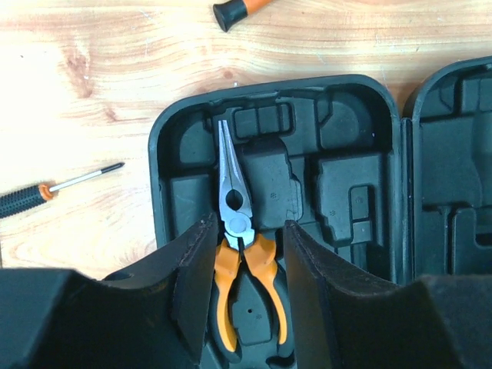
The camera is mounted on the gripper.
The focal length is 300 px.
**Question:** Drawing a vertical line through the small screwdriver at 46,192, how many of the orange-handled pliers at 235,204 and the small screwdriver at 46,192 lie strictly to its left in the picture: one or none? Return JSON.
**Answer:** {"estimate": "none"}

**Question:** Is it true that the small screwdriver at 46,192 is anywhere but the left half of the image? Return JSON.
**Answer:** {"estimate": "no"}

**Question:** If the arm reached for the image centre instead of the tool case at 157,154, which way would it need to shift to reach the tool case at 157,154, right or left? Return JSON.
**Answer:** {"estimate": "left"}

